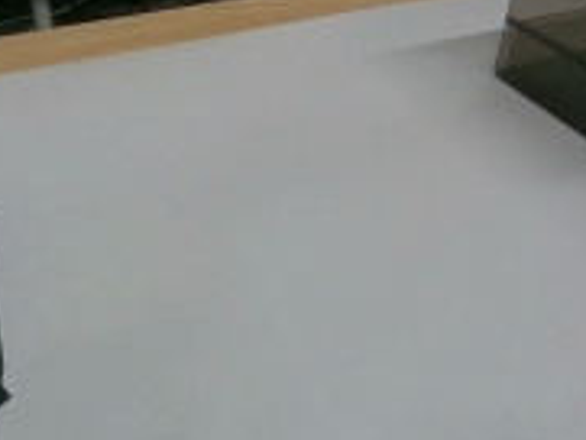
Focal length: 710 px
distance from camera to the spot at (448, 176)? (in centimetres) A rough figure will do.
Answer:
33
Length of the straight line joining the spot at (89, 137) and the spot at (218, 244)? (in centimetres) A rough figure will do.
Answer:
11
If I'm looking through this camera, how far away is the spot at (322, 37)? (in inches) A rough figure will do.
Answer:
18
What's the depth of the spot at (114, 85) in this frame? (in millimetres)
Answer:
393
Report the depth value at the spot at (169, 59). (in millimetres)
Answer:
419
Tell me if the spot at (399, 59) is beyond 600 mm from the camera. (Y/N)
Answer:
N
